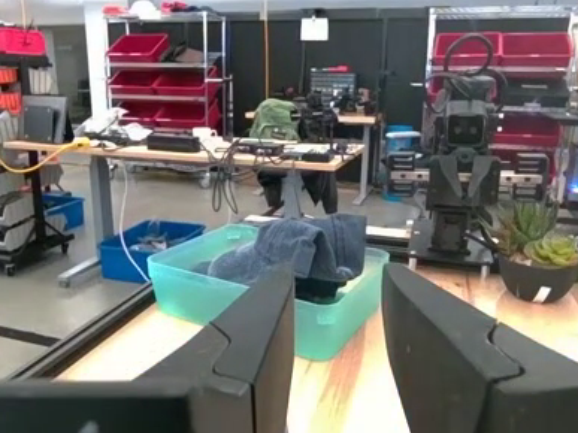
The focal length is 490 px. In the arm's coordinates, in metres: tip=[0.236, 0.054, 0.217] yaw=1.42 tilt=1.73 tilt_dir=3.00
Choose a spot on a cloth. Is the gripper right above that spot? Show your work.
Cloth: pixel (320, 244)
Going straight down, the gripper lands: below the image
Gap right in the image ≈ 0.015 m
Gap up in the image ≈ 0.419 m
Image right, in the arm's axes = (cos(yaw), sin(yaw)) = (cos(1.42), sin(1.42)) = (0.150, 0.989)
Image up, in the arm's axes = (-sin(yaw), cos(yaw)) = (-0.989, 0.150)
Move = gap right · image right + gap up · image up = 0.015 · (0.150, 0.989) + 0.419 · (-0.989, 0.150) = (-0.412, 0.078) m
Target = tip + move = (0.236, 0.054) + (-0.412, 0.078) = (-0.176, 0.132) m
Length of the move = √((-0.412)² + 0.078²) = 0.419 m
Lined up (within 0.02 m)? 0.419 ≥ 0.02, so no
